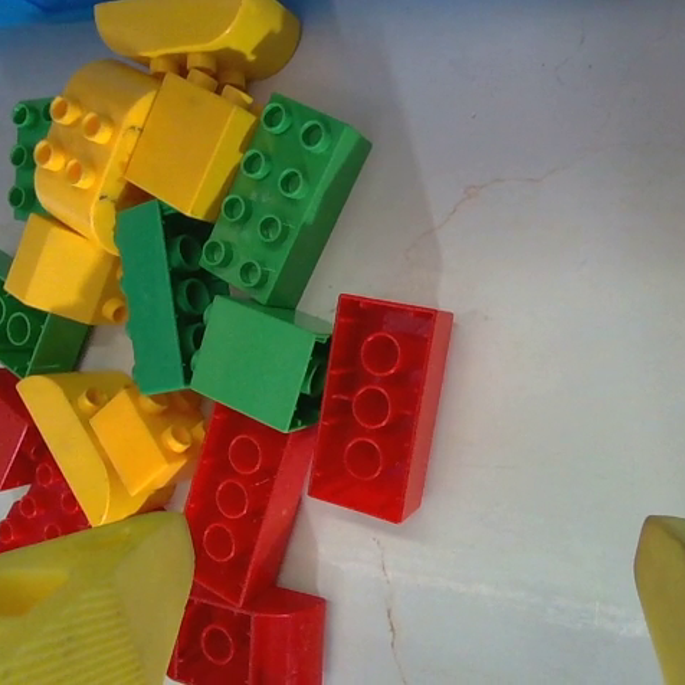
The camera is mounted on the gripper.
fingers to the long red brick forward along the gripper's pointing direction (m) = 0.075
sideways alignment to the long red brick (m) = 0.011 to the left
